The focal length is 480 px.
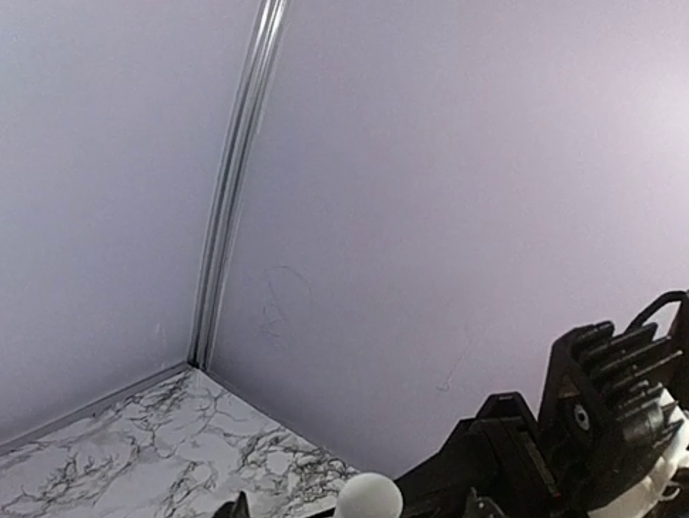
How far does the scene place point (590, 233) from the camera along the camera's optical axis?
551 mm

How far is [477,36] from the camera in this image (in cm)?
57.8

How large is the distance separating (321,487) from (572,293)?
453 millimetres

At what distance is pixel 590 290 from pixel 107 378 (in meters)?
0.741

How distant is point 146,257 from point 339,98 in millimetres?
384

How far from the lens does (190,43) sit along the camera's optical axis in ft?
2.035

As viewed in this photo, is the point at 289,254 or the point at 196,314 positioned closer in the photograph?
the point at 289,254

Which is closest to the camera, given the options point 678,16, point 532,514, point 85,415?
point 532,514

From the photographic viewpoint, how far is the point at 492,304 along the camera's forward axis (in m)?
0.628

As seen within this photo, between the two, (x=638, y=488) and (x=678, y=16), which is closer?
(x=638, y=488)

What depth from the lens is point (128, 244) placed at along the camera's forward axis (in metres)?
0.669

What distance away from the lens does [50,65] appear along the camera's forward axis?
0.454m

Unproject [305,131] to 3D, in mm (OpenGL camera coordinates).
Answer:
(-61, 198, -727)

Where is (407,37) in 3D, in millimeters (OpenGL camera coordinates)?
(88, 312, -625)

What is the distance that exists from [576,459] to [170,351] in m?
0.828

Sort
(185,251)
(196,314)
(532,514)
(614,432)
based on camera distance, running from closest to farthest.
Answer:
(614,432)
(532,514)
(185,251)
(196,314)

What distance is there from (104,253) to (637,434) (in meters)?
0.686

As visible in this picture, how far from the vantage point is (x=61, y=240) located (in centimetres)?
55.9

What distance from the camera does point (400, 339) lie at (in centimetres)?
70.4

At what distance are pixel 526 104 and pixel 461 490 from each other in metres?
0.537

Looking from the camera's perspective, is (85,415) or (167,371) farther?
(167,371)

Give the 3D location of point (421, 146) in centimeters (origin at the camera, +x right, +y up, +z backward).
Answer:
(10.6, 15.4, -64.2)

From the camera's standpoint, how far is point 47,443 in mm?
564
